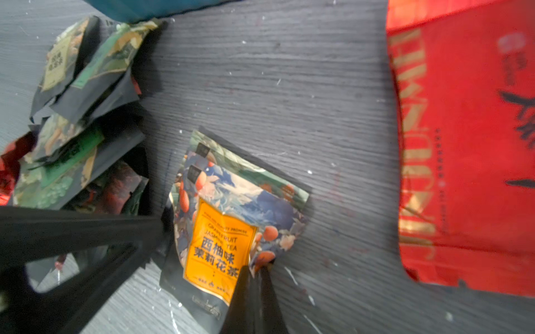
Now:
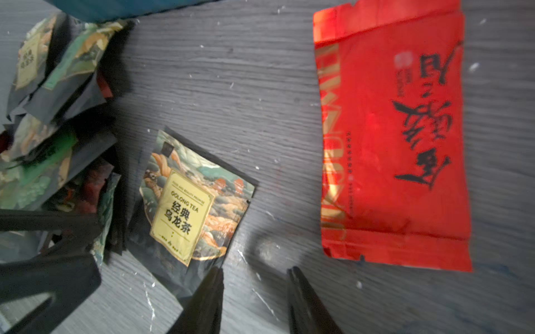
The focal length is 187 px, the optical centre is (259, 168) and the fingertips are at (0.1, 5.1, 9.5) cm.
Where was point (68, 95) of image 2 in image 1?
[99, 93]
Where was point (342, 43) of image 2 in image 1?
[426, 28]
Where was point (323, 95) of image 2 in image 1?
[404, 87]
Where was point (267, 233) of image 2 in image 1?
[322, 248]
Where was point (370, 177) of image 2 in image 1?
[470, 182]
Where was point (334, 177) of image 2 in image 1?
[420, 182]
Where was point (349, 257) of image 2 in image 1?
[441, 282]
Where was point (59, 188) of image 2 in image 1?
[81, 188]
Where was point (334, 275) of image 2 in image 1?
[414, 303]
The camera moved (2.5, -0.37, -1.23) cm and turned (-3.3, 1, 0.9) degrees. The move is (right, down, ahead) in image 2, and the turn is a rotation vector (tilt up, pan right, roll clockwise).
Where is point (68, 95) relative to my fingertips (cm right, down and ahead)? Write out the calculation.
In image 1: (99, 93)
Lens distortion: small
Corrected for the turn = (99, 93) rotated by (3.3, -1, -0.9) degrees = (88, 82)
Disparity in x = 88 - 68 = 20 px
Pixels from centre = 88 - 259 = -171 px
Depth = (focal length × move right - pixels from centre × move ahead) / disparity = (187 × 2.5 - (-171) × (-1.23)) / 20 = (467.5 - 210.33) / 20 = 257.17 / 20 = 12.9 cm
Right of the camera ≈ -13.1 cm
Down from the camera ≈ -4.7 cm
From the fingertips = (right, down, depth) - fingertips = (-13.1, -4.7, 12.9) - (0.1, 5.1, 9.5) = (-13.2, -9.8, 3.4) cm
Between the fingers? no
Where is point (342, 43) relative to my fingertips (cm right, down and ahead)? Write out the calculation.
In image 1: (426, 28)
Lens distortion: small
Corrected for the turn = (426, 28) rotated by (3.3, -1, -0.9) degrees = (425, 10)
Disparity in x = 425 - 342 = 83 px
Pixels from centre = 425 - 259 = 166 px
Depth = (focal length × move right - pixels from centre × move ahead) / disparity = (187 × 2.5 - 166 × (-1.23)) / 83 = (467.5 - (-204.18)) / 83 = 671.68 / 83 = 8.1 cm
Right of the camera ≈ 3.6 cm
Down from the camera ≈ -5.0 cm
From the fingertips = (right, down, depth) - fingertips = (3.6, -5.0, 8.1) - (0.1, 5.1, 9.5) = (3.5, -10.1, -1.4) cm
Between the fingers? no
